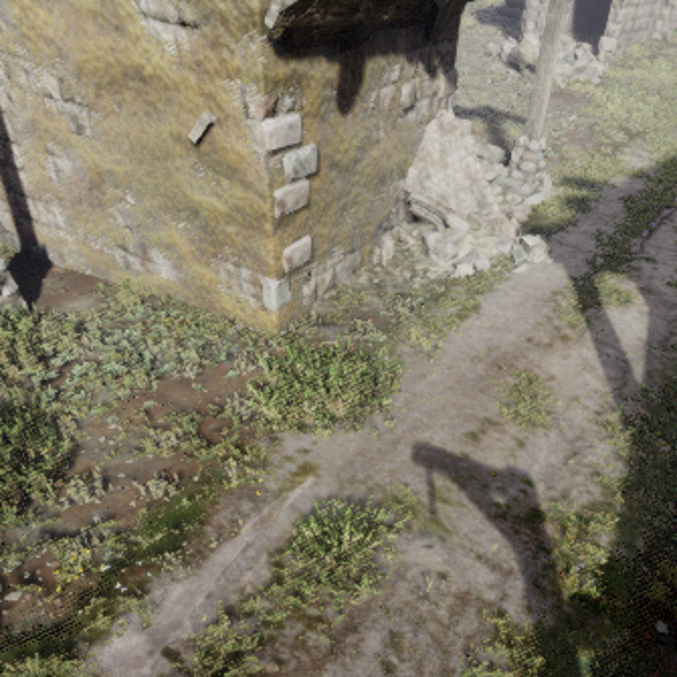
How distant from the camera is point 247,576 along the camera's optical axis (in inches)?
255

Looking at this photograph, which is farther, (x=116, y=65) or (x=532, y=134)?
(x=532, y=134)

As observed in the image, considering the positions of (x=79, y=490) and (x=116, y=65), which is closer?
(x=79, y=490)

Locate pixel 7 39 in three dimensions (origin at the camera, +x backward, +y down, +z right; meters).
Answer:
(-10.57, -3.92, -4.38)

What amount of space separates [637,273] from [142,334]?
8607mm

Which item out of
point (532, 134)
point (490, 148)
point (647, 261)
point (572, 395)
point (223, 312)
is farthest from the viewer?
point (490, 148)

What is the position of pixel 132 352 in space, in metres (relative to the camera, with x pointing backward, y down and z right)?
(-9.87, 0.31, -2.82)

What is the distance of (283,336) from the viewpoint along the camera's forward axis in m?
10.4

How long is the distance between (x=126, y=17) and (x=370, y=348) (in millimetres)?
5079

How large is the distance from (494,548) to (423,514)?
3.00 feet

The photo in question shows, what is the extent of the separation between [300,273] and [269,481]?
379cm

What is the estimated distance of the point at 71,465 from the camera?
833 centimetres

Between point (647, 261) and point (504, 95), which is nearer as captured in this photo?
point (647, 261)

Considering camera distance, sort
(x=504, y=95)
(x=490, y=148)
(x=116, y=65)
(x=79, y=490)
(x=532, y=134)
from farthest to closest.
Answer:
(x=504, y=95) > (x=490, y=148) > (x=532, y=134) > (x=116, y=65) > (x=79, y=490)

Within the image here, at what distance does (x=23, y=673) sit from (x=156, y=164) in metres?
6.80

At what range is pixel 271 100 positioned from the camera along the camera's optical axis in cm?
879

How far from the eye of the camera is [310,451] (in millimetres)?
8052

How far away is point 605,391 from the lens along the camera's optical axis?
8847 mm

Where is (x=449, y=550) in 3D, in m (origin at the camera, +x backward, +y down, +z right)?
(-6.65, 2.32, 1.21)

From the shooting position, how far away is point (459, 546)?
669cm

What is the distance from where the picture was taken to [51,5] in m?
9.82

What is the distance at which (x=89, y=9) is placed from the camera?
31.2 feet

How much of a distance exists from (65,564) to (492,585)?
4467 millimetres
